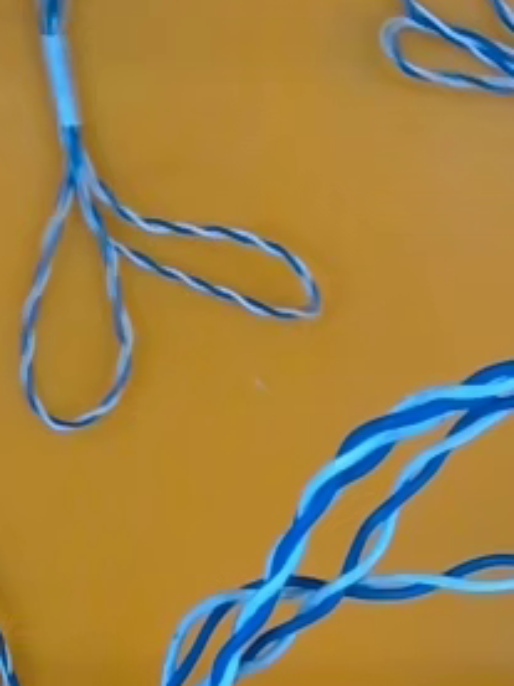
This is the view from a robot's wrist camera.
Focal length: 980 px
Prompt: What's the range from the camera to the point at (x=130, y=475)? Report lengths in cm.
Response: The z-distance from the camera to the point at (x=130, y=475) is 24.2 centimetres.

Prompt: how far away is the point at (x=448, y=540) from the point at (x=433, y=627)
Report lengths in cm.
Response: The distance from the point at (x=433, y=627) to the point at (x=448, y=540) is 2.5 centimetres.

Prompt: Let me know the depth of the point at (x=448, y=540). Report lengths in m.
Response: From the lens, the point at (x=448, y=540) is about 0.251 metres away.

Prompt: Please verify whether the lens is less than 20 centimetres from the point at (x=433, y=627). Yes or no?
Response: no

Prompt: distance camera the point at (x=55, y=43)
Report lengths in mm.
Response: Relative to the camera, the point at (x=55, y=43) sits at a depth of 216 millimetres.

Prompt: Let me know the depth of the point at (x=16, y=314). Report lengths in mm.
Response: The estimated depth of the point at (x=16, y=314) from the camera is 231 millimetres.

